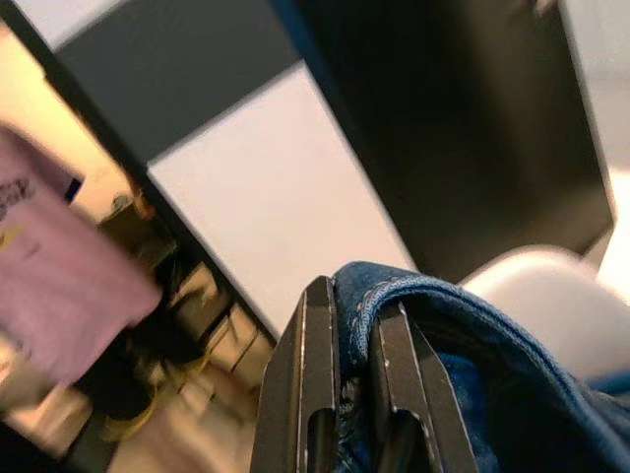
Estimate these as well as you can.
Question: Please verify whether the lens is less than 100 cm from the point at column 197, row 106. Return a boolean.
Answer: true

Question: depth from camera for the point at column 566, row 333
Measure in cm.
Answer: roughly 42.1 cm

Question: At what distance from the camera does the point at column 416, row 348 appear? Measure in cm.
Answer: roughly 7.9 cm

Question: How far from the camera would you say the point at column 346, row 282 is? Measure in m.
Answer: roughly 0.097 m

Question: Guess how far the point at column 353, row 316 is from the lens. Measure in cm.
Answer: roughly 8.2 cm

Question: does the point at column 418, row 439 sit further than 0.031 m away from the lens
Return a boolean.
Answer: true

